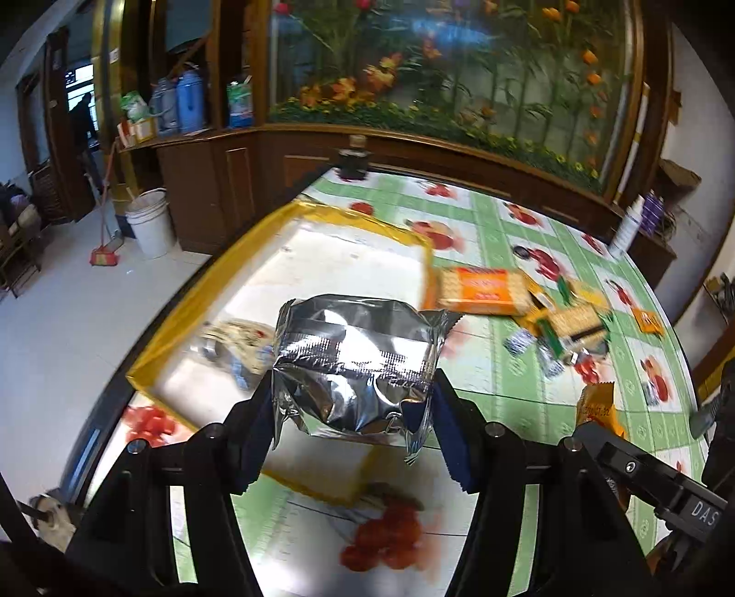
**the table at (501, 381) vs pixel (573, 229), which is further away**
pixel (573, 229)

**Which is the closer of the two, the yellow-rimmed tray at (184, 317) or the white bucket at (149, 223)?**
the yellow-rimmed tray

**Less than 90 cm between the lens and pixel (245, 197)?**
no

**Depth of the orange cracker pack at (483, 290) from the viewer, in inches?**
11.0 in

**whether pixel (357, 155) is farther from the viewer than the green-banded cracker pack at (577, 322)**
yes

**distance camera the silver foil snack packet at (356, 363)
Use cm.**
9.7 cm

